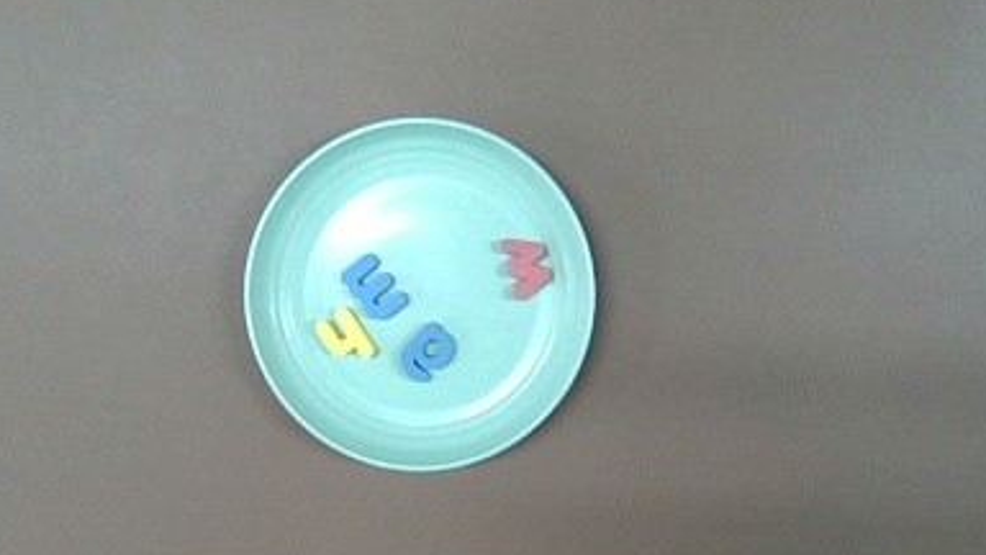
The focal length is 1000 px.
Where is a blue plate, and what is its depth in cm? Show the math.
Location: (419, 268)
Edges: (245, 294), (594, 294)
Span in pixels = 594 - 245 = 349 px
Real span: about 19.9 cm
Distance = focal length * real span / span in pixels = 1000 * 19.9 / 349 = 57.0 cm
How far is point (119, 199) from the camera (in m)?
0.585
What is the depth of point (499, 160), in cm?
55.5
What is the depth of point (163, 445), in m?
0.612
